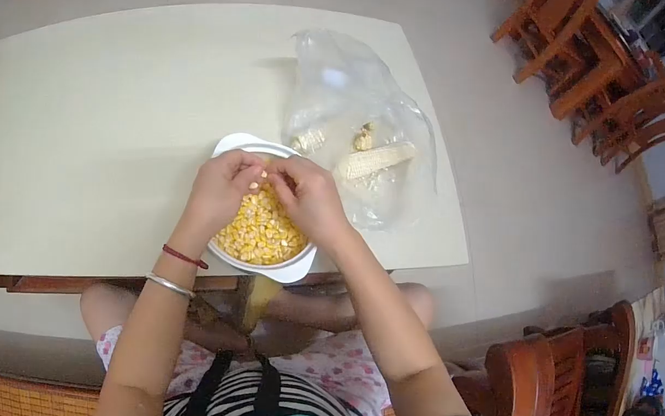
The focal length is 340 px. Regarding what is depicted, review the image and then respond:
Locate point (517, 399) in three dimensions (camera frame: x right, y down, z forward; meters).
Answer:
(0.376, 0.330, 0.486)

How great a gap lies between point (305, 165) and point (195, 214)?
0.14 meters

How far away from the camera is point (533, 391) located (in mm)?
506

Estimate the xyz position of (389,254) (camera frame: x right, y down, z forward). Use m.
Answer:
(0.099, 0.076, 0.560)

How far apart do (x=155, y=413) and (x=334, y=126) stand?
51.1 centimetres

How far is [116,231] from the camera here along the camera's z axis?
1.533 ft

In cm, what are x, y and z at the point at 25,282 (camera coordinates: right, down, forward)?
(-60.6, 14.0, 44.8)

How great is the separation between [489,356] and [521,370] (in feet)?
0.27

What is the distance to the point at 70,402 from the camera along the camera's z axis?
0.44m

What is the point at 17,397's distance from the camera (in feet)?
1.26

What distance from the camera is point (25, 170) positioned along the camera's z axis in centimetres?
40.2

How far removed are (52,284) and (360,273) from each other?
573mm

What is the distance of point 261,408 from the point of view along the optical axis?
31.7cm

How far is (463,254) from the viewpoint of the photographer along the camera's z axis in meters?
0.61

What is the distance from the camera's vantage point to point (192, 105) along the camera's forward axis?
20.65 inches

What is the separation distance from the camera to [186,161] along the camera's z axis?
51.9cm
